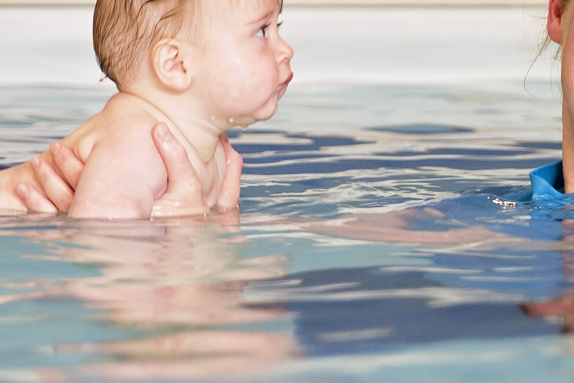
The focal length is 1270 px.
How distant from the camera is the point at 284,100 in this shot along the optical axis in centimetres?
438

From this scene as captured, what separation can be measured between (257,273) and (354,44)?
3190 mm

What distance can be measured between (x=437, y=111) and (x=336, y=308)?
2.50m

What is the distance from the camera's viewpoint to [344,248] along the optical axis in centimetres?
205

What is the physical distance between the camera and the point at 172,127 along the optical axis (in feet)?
8.40

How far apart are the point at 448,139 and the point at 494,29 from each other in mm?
1613

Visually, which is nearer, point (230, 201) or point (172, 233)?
point (172, 233)

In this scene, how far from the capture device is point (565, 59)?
2291 mm

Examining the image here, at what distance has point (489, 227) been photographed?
221 centimetres

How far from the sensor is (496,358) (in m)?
1.37

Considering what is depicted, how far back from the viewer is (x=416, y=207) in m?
2.44

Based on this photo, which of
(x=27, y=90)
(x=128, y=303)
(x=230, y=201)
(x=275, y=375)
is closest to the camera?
(x=275, y=375)

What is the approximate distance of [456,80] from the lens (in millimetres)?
4858

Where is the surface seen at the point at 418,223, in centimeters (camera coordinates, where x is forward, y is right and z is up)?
(227, 23, -6)

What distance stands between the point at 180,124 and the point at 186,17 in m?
0.22

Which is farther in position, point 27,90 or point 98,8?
point 27,90

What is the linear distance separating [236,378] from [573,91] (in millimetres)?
1173

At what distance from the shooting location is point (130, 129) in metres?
2.44

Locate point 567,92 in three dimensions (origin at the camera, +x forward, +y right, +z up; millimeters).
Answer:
(2302, 515, 183)

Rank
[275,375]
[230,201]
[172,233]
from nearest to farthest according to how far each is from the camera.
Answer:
1. [275,375]
2. [172,233]
3. [230,201]

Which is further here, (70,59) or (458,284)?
(70,59)

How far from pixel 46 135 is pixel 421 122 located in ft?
3.61

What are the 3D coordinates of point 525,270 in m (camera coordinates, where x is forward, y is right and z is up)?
(1.82, 0.34, -0.11)
